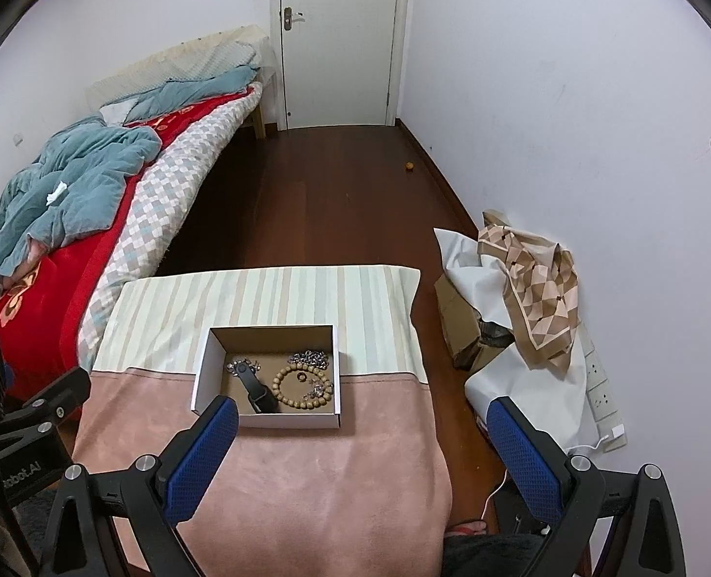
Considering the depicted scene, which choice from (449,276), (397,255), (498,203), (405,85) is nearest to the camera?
(449,276)

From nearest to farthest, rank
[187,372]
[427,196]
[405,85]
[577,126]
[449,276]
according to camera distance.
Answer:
[187,372]
[577,126]
[449,276]
[427,196]
[405,85]

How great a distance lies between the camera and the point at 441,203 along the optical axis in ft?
4.881

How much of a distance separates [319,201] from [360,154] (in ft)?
1.966

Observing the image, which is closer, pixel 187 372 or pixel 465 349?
pixel 187 372

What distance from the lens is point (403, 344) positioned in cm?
44.6

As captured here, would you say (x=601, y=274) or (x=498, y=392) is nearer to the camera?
(x=601, y=274)

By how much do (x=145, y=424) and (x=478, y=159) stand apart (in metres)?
1.372

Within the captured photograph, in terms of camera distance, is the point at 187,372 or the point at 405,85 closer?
the point at 187,372

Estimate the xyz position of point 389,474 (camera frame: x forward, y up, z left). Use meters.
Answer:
(0.323, -0.232, -0.042)

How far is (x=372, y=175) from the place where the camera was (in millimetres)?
1631

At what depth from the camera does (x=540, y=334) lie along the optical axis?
0.639 meters

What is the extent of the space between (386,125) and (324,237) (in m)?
1.511

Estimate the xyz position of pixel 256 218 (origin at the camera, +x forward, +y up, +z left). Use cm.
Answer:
(136.3, 34.4, 47.5)

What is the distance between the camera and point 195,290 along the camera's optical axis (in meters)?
0.504

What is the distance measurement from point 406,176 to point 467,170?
1.582 feet

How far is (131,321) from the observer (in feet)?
1.486

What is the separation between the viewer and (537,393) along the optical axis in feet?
2.089

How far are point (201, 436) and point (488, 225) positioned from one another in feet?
3.348

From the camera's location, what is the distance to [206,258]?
118.4 centimetres

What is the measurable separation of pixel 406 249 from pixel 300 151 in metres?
1.127

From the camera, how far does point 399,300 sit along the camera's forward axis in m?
0.507

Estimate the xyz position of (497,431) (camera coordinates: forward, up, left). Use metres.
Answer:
(0.095, -0.053, -0.054)
